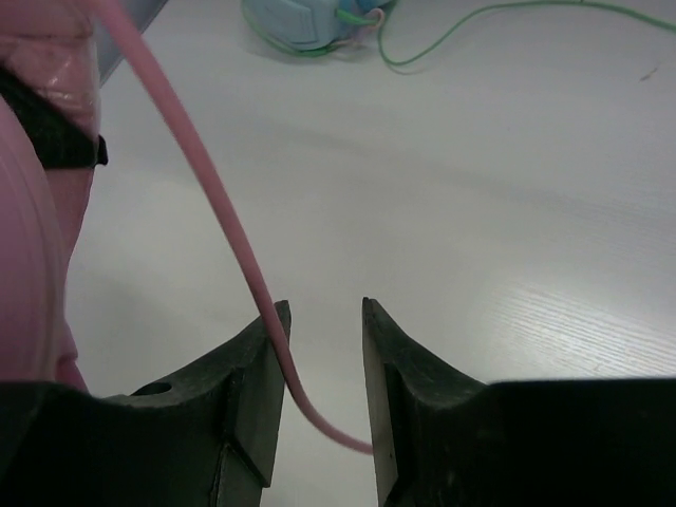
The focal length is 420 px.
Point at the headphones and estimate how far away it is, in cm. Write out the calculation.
Position in the image: (299, 26)
Edge pixels: (251, 28), (376, 28)
Span in the image = 376 − 251 = 125 px
True span ≈ 14.5 cm
Distance = focal length × true span ÷ span in the image = 420 × 14.5 ÷ 125 = 48.7 cm
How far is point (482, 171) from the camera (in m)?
0.371
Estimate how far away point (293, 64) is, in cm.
49.5
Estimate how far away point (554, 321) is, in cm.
30.6
